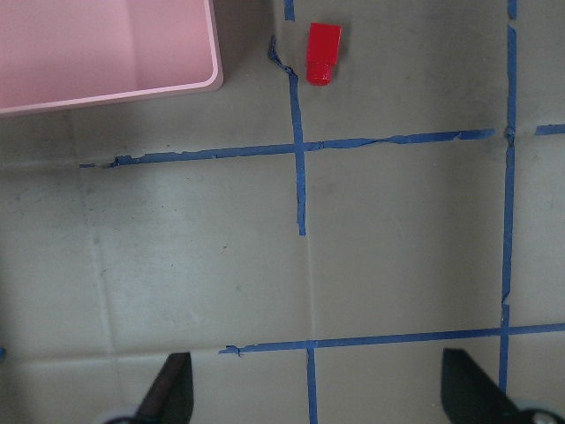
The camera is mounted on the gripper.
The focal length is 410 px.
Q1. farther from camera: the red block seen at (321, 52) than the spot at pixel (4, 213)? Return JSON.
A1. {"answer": false}

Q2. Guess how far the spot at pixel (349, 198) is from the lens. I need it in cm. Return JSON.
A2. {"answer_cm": 47.3}

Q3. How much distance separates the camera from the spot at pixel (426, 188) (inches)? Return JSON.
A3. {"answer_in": 18.5}

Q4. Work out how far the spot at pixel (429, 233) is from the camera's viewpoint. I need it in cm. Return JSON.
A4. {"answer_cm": 48.1}

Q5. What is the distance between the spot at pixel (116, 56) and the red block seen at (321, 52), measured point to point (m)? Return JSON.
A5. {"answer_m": 0.221}

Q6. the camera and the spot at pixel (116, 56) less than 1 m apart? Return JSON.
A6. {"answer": true}

